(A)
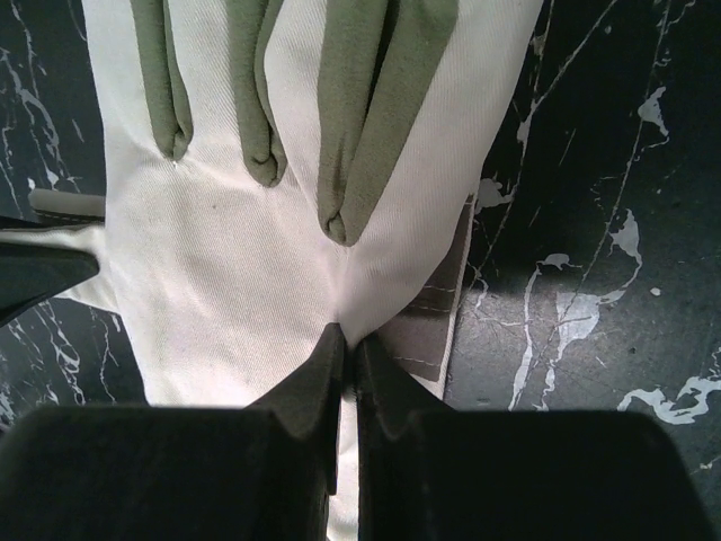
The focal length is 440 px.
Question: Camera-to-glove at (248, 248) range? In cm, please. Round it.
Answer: roughly 15 centimeters

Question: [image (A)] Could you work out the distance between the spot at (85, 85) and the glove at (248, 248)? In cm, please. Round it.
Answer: roughly 12 centimeters

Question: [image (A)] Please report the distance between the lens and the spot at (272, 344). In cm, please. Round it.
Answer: roughly 16 centimeters

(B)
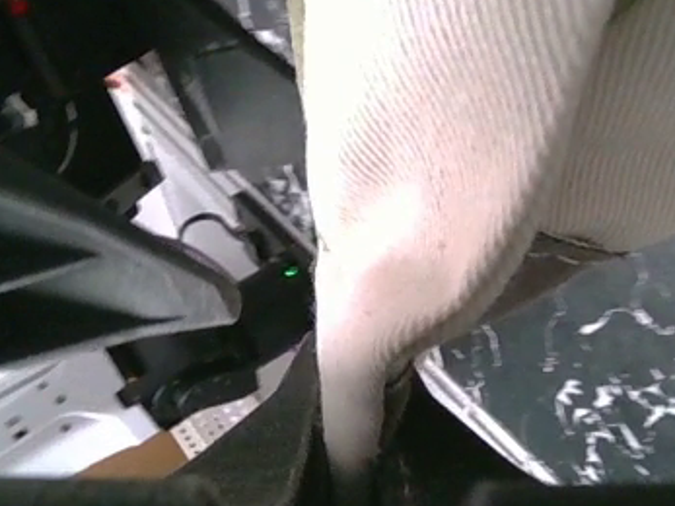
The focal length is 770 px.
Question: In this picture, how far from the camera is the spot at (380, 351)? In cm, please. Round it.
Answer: roughly 9 centimeters

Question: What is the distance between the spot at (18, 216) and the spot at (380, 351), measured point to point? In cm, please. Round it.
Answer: roughly 13 centimeters

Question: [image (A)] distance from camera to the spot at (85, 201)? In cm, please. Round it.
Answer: roughly 19 centimeters

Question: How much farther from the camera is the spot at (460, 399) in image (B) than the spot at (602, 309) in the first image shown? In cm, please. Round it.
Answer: 31 centimeters

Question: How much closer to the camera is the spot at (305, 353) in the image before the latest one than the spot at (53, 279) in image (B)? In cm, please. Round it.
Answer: 4 centimeters

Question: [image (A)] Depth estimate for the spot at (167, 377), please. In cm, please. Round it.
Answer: roughly 17 centimeters

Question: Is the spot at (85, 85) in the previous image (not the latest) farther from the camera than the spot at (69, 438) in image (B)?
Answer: no

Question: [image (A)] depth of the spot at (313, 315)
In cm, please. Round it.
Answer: roughly 15 centimeters

